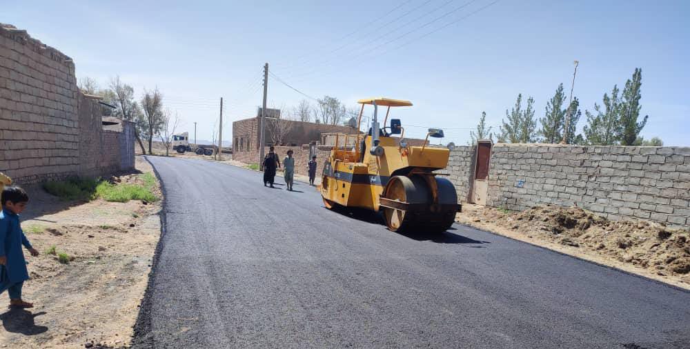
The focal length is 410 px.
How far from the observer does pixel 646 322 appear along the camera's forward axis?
459 centimetres

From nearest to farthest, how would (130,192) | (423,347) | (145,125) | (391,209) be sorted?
(423,347), (391,209), (130,192), (145,125)

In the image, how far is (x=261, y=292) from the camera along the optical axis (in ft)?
15.5

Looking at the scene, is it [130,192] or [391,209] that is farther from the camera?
[130,192]

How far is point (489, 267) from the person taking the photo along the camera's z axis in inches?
251

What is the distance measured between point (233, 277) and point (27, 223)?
4108 millimetres

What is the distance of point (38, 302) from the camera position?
4129 millimetres

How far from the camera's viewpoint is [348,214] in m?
11.1

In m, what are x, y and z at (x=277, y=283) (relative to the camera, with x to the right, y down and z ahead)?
(-0.84, 1.36, 5.03)

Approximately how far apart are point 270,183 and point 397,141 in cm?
839

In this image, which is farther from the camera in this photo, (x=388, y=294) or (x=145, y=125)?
(x=145, y=125)

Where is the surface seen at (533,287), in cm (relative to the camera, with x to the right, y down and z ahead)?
(257, 154, 552)

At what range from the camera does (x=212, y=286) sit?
4.81 meters

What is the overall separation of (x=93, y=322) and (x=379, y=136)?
7.74 m

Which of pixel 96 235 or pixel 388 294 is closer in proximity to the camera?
pixel 388 294

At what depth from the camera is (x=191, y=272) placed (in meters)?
5.28

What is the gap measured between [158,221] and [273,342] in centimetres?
601

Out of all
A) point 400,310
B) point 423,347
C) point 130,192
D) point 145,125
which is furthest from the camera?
point 145,125

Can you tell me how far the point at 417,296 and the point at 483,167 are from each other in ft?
32.9

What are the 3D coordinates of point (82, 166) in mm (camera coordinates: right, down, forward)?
(-8256, -250, 12742)

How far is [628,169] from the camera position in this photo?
365 inches

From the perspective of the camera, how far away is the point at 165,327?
3721mm

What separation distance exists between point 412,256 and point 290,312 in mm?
3036
